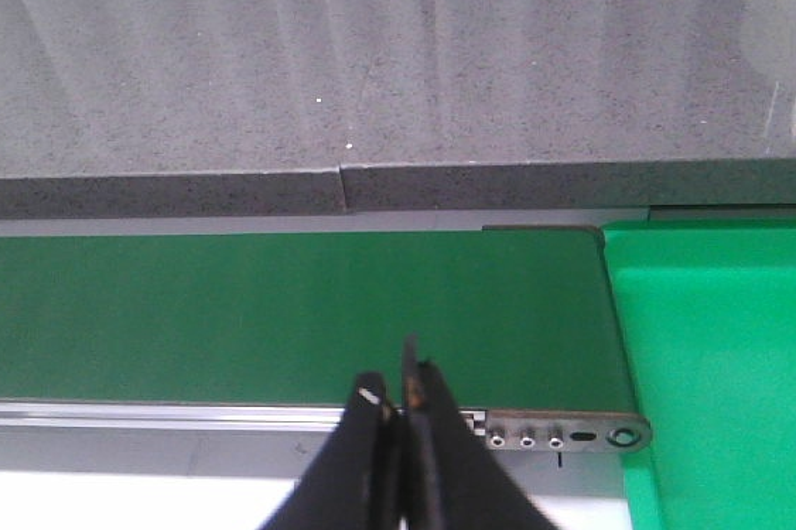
The green tray @ <731, 305> is located forty-four centimetres from the end effector's fingertips.
